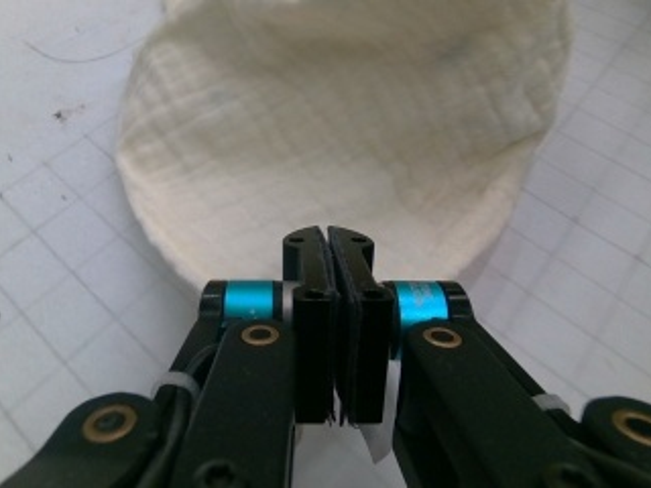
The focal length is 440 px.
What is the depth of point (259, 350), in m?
0.068
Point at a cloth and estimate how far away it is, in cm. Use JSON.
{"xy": [354, 114], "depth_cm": 18.3}
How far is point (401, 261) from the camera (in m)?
0.152
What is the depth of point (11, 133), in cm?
17.9
